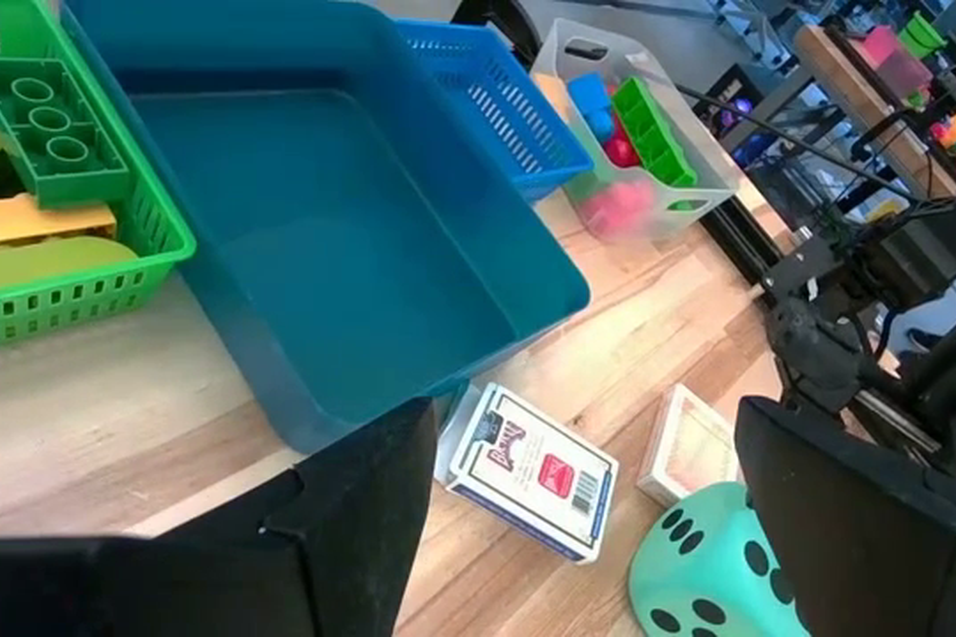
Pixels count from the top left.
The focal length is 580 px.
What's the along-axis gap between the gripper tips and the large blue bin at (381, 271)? That'd be 0.252 meters.
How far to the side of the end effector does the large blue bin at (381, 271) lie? Probably 0.113 meters left.
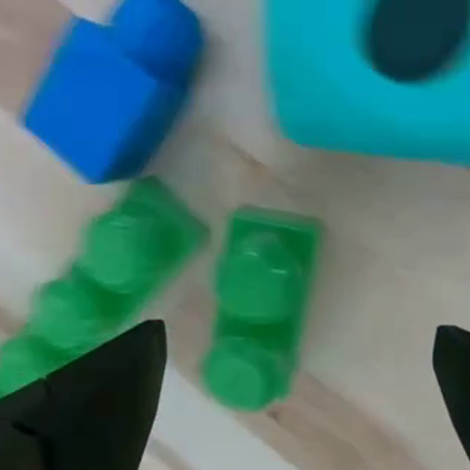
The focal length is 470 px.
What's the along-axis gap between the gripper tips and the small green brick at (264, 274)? That'd be 0.029 meters.
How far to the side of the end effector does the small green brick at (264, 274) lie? Probably 0.008 meters left.
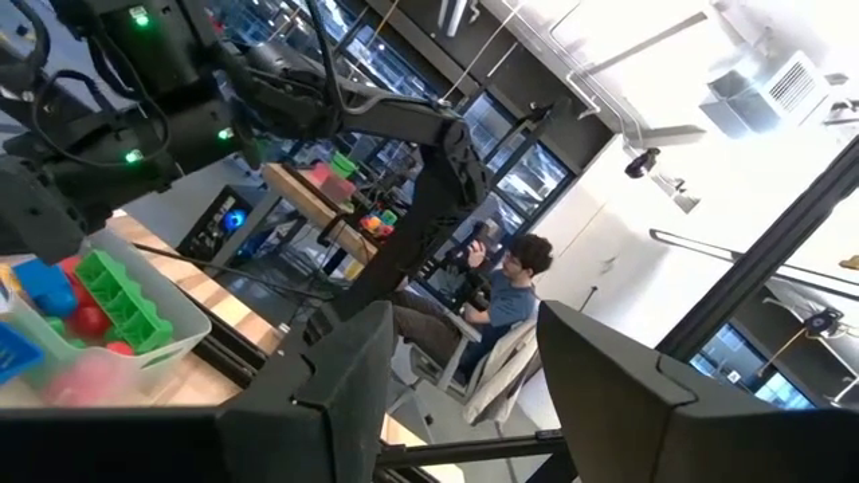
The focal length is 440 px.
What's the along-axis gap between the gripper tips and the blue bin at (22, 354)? That'd be 0.195 meters.
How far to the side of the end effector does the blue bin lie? Probably 0.338 meters left.
